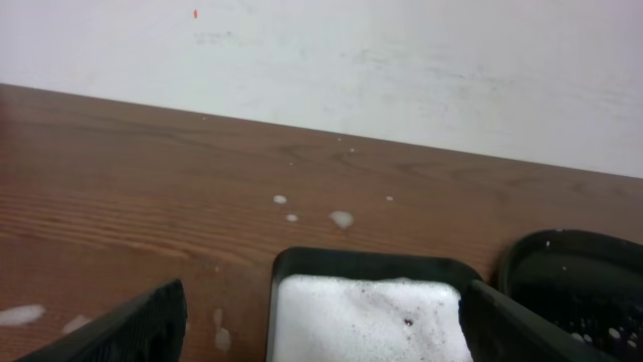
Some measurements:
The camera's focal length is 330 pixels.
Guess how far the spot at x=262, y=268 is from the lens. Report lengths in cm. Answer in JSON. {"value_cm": 31.0}
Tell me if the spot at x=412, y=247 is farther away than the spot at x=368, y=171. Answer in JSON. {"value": false}
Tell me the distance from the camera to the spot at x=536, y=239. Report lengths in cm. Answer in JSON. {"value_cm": 39.3}
